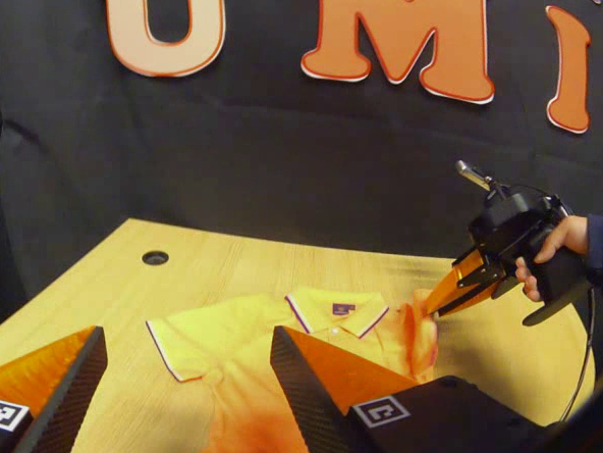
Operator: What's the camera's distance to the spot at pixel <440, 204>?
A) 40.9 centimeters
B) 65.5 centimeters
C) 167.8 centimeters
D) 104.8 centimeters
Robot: B
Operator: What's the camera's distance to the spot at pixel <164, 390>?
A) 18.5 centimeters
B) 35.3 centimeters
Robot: B
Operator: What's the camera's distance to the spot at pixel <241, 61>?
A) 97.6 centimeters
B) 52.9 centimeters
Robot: B
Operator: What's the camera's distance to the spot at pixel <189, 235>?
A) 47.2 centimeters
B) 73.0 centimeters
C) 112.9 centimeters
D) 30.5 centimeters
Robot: B
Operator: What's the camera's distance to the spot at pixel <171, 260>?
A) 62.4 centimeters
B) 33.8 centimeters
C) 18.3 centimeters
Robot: A
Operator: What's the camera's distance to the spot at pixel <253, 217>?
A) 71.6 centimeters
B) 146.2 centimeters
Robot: A
